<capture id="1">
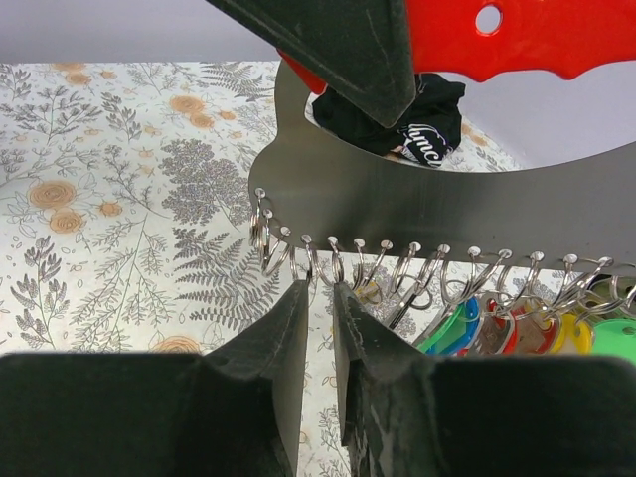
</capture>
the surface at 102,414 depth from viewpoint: 0.03 metres
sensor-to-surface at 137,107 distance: 0.49 metres
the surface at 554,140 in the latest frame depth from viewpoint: 0.60 metres
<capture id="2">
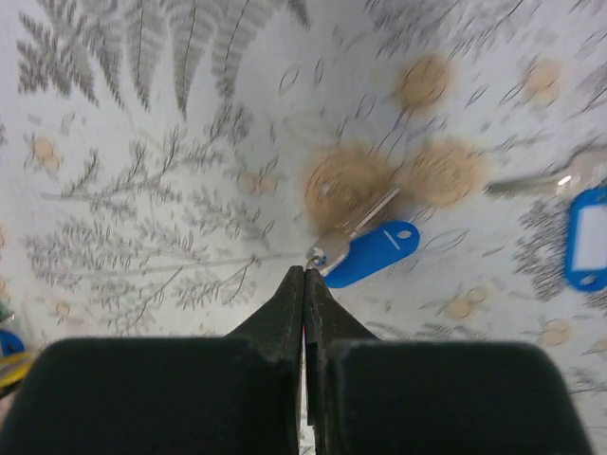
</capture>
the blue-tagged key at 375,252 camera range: 0.17 metres
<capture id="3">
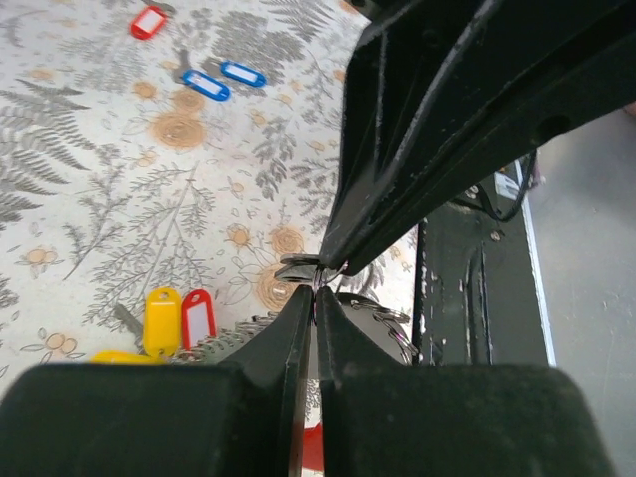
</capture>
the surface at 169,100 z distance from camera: 0.36 metres
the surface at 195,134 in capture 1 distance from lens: 0.48 metres
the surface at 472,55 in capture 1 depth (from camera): 0.10 metres
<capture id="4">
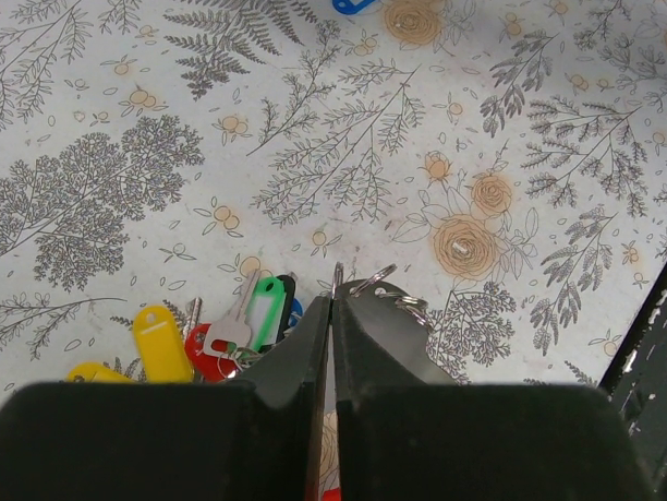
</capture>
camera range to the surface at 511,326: 0.24 metres
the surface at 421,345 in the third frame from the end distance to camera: 0.03 metres
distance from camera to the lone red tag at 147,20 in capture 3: 0.40 metres
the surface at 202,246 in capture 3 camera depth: 0.29 metres
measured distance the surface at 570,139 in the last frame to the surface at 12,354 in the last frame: 0.36 metres
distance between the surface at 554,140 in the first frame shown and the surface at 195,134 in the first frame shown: 0.54 metres
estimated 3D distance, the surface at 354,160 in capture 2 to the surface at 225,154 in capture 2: 0.06 metres
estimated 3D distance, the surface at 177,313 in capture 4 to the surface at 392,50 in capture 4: 0.22 metres
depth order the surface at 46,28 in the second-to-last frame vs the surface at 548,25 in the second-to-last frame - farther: the surface at 46,28 in the second-to-last frame
